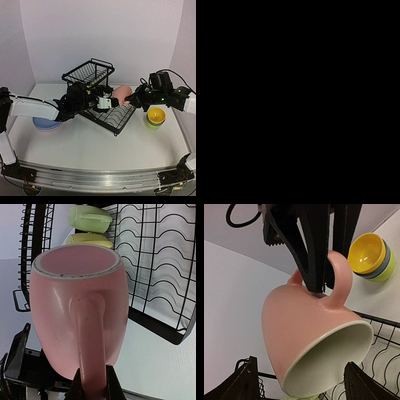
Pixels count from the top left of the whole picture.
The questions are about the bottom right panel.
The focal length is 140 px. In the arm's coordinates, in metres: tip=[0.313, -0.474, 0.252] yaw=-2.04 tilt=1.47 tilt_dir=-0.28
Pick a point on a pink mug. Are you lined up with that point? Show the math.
Pink mug: at (303, 330)
Spot straight below the gripper: (340, 377)
Error right in the image ≈ 0.037 m (as if seen from straight overhead; perspective puts the point's pixel left of the landing spot)
Error up in the image ≈ 0.007 m
Image right, in the arm's axes = (cos(yaw), sin(yaw)) = (cos(-2.04), sin(-2.04)) = (-0.452, -0.892)
Image up, in the arm's axes = (-sin(yaw), cos(yaw)) = (0.892, -0.452)
Move = error right · image right + error up · image up = 0.037 · (-0.452, -0.892) + 0.007 · (0.892, -0.452) = (-0.010, -0.036) m
Target = tip + move = (0.313, -0.474) + (-0.010, -0.036) = (0.303, -0.510) m
Distance to move = √((-0.010)² + (-0.036)²) = 0.037 m
Lined up (within 0.02 m)? 0.037 ≥ 0.02, so no
